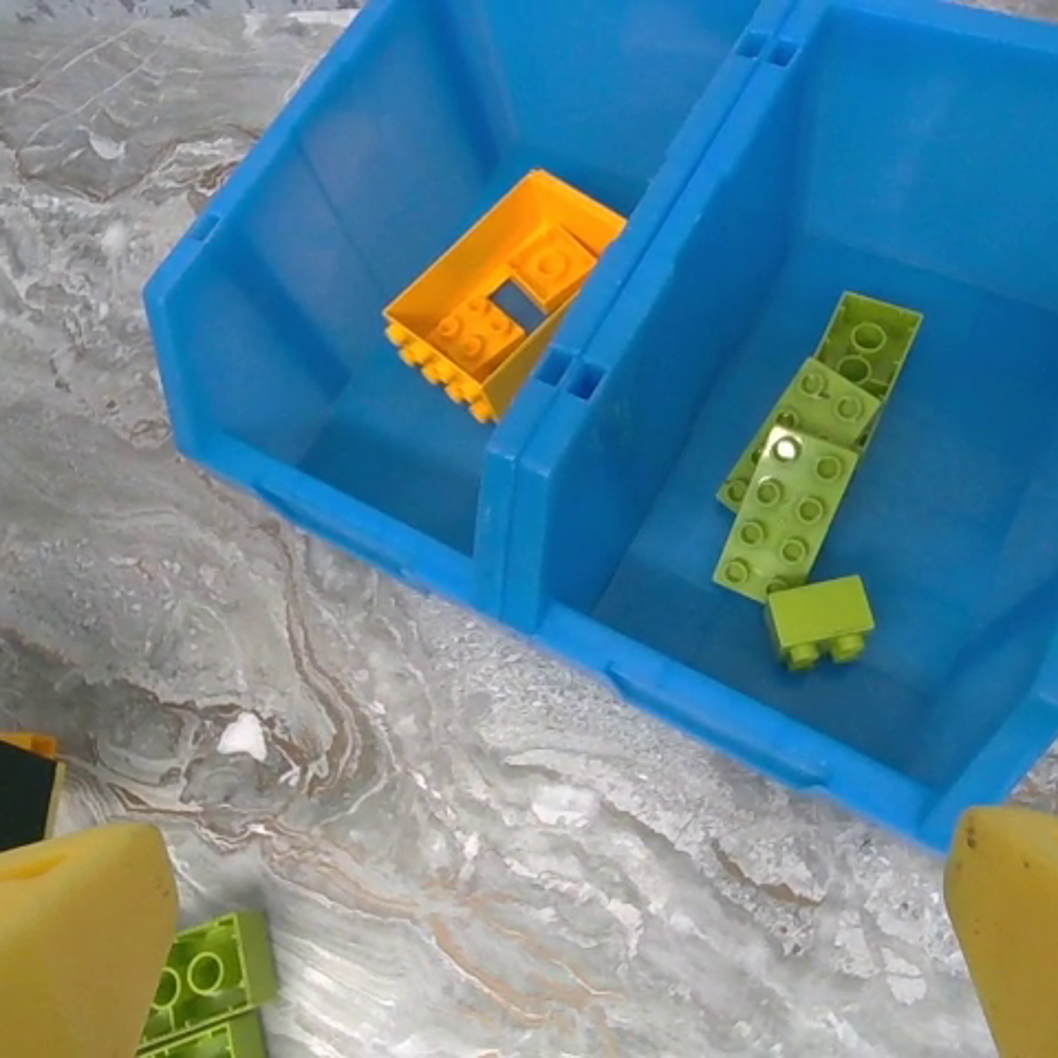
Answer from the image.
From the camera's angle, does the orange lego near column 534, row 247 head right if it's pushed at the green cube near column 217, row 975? No.
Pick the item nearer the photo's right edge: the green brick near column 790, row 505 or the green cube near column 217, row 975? The green brick.
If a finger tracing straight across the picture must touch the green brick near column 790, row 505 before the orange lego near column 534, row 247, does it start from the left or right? Right.
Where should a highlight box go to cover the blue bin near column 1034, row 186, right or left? Right.
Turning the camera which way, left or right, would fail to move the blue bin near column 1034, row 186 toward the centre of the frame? Left.
